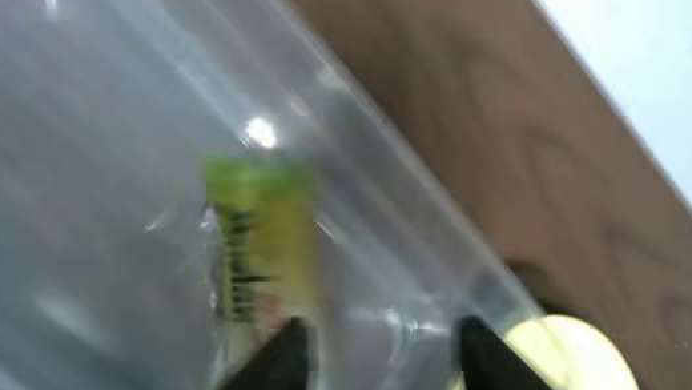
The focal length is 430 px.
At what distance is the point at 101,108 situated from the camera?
0.689ft

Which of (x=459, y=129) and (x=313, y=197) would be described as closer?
(x=313, y=197)

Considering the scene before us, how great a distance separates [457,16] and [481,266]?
7.04 inches

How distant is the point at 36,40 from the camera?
8.08 inches

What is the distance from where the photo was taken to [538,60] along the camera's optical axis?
33.3 centimetres

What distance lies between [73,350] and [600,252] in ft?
1.147

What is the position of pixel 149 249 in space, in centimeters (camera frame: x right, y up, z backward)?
(-9.0, -2.5, -20.8)

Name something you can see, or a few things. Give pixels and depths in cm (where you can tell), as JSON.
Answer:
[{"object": "clear tub", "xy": [99, 145]}, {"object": "green-and-yellow wrapper", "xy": [260, 245], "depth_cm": 21.6}]

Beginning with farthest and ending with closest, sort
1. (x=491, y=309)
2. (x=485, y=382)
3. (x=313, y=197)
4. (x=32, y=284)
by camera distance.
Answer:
(x=491, y=309) → (x=313, y=197) → (x=32, y=284) → (x=485, y=382)

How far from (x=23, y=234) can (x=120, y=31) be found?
4.10 inches

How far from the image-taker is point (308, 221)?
0.231 meters

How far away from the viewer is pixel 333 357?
0.769 ft

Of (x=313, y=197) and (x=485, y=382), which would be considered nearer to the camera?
(x=485, y=382)

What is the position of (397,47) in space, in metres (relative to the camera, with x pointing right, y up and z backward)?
(0.034, 0.097, -0.281)

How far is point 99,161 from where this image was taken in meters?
0.206

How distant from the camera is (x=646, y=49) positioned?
1.023 feet

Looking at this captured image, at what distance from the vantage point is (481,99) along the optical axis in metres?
0.303

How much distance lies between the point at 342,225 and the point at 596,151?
24.1 cm
